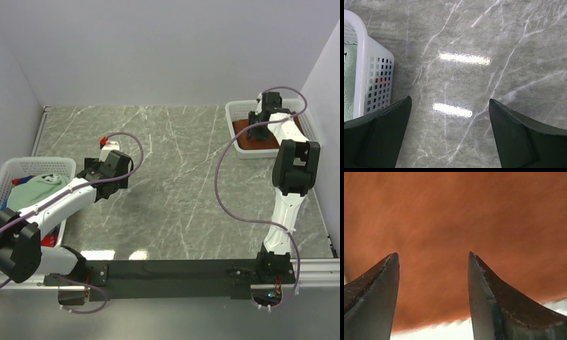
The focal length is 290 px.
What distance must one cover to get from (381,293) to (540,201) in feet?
0.376

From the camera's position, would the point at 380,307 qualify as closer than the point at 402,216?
Yes

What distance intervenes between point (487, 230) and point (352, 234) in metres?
0.090

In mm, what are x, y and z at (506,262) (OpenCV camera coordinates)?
(33, 3, 191)

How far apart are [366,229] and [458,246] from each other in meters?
0.062

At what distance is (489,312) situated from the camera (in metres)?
0.083

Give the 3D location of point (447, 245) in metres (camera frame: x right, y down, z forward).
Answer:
(-0.005, -0.007, 0.190)

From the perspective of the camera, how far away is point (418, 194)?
17.7 centimetres

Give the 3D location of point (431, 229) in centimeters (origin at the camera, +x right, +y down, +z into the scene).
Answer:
(-1.6, -1.7, 18.6)

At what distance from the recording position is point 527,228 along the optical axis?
179 millimetres

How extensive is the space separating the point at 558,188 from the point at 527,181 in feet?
0.063

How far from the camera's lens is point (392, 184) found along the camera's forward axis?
175 mm

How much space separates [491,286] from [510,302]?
0.015 meters

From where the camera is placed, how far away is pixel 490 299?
90mm

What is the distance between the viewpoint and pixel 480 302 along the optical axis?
10.2 cm

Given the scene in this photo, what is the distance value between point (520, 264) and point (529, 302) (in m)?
0.104

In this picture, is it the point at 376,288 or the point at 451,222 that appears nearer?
the point at 376,288

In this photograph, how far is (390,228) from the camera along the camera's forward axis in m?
0.187

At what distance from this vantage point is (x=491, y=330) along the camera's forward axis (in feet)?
0.261

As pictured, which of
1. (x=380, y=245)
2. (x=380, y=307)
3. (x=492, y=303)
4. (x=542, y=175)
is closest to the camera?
(x=492, y=303)

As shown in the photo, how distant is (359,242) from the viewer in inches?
7.57

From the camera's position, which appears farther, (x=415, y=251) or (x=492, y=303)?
(x=415, y=251)

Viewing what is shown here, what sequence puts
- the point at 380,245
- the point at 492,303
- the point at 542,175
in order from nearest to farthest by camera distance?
the point at 492,303 → the point at 542,175 → the point at 380,245
